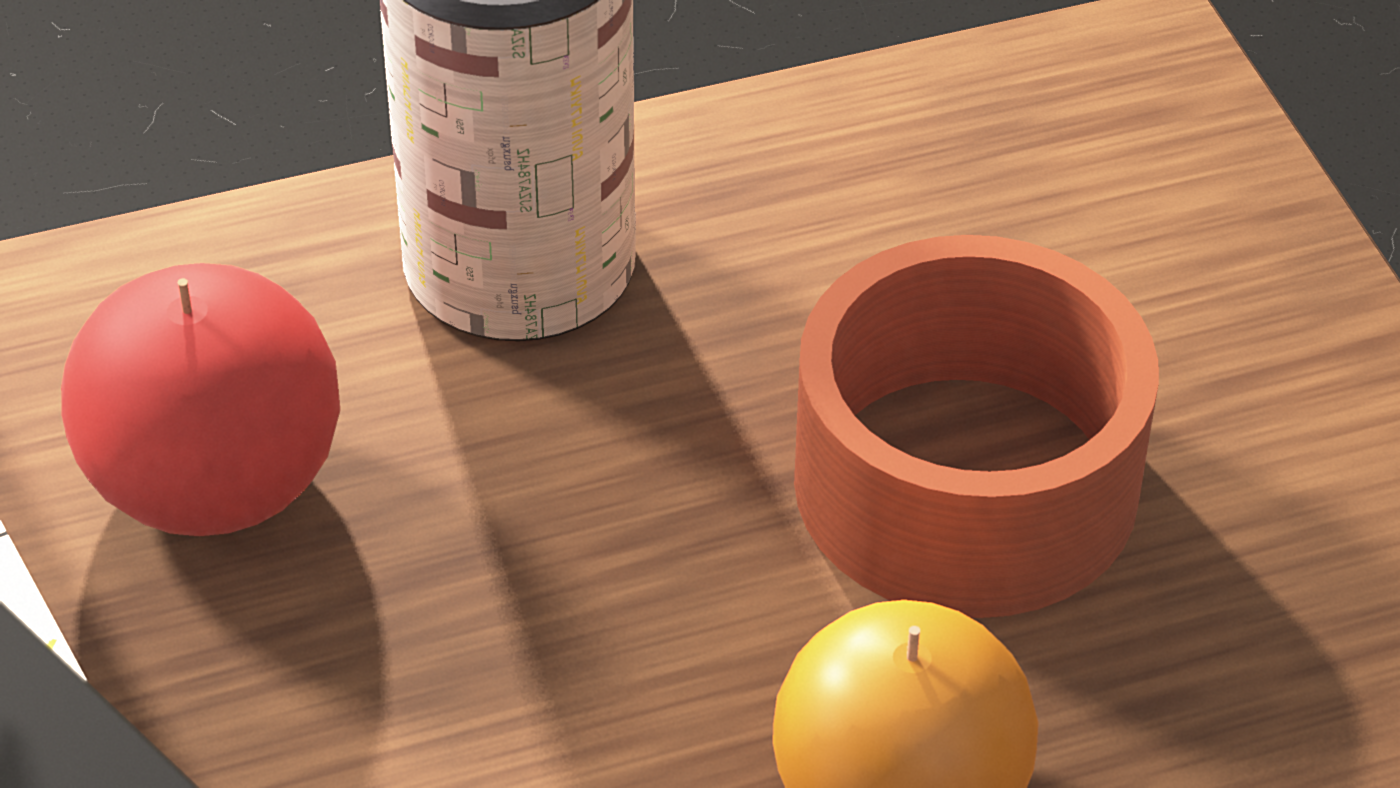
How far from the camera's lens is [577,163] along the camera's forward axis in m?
0.834

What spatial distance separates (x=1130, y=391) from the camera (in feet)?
2.639

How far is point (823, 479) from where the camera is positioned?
81.0 cm

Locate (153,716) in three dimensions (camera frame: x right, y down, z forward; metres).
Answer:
(-0.137, 0.081, 0.792)

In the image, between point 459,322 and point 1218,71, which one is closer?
point 459,322

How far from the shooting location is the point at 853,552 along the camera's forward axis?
81.6cm

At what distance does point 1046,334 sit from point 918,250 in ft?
0.141

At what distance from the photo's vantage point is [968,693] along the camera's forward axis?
0.730 meters

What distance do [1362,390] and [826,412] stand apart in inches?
6.58

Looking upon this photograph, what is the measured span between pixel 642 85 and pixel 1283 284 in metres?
1.116

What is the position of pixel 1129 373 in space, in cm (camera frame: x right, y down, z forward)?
(11.0, -0.5, 80.9)

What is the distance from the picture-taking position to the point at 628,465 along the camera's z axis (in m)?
0.850

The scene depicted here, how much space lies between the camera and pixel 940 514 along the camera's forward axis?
31.01 inches

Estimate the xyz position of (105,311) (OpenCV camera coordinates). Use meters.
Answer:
(-0.151, -0.021, 0.805)

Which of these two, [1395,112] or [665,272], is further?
[1395,112]

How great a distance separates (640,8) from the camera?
203.4cm

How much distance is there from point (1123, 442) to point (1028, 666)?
0.063 m

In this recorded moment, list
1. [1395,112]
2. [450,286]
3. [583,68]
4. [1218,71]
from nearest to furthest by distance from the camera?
[583,68]
[450,286]
[1218,71]
[1395,112]

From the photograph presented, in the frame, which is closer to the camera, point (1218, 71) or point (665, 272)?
point (665, 272)

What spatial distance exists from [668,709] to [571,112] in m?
0.157

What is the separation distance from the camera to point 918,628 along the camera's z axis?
28.58 inches

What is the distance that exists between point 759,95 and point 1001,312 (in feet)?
0.449

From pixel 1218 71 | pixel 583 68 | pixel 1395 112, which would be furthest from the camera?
pixel 1395 112
